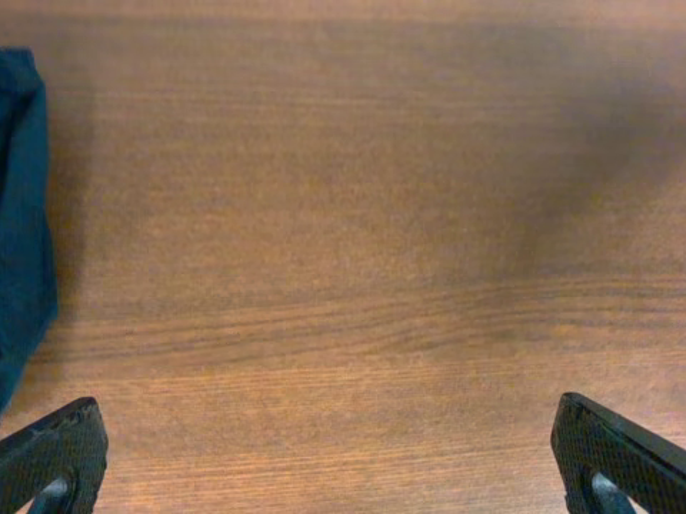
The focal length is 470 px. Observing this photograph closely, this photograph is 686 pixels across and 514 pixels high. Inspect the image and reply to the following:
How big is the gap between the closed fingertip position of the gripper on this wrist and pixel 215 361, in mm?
195

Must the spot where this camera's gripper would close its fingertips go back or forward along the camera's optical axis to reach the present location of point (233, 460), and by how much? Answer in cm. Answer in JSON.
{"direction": "forward", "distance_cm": 16.1}

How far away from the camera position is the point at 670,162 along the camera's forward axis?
14.70 inches

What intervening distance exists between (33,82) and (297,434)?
28.0 cm

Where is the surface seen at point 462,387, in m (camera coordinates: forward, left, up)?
(0.287, -0.073, -0.081)

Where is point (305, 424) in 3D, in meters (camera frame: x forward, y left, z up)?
(0.268, 0.022, -0.097)

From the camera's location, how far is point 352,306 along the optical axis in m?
0.297

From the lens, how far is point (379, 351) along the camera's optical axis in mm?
288

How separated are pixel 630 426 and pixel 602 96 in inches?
15.36

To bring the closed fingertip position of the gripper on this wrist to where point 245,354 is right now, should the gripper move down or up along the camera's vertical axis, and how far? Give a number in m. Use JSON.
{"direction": "down", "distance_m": 0.025}

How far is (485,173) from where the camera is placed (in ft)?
1.137

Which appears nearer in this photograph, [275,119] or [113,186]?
[113,186]

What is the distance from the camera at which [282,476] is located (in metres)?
0.256

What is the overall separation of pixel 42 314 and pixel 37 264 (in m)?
0.029

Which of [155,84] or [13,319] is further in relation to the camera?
[155,84]

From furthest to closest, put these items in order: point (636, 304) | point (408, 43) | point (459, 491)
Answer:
point (408, 43), point (636, 304), point (459, 491)

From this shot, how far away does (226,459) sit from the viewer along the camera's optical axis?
0.256 metres

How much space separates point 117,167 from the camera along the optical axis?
0.312m

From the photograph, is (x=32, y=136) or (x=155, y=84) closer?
(x=32, y=136)

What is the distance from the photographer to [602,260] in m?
0.332

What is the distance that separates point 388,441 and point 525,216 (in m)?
0.186

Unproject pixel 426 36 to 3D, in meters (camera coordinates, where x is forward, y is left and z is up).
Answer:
(0.389, -0.070, 0.185)

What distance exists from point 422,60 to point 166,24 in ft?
0.676

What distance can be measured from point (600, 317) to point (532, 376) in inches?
2.67

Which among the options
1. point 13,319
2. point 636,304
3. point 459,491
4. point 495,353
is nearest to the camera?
point 13,319

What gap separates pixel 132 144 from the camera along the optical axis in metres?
0.319

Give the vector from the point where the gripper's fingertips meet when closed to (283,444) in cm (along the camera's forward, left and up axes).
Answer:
(16.7, 3.1, -7.3)
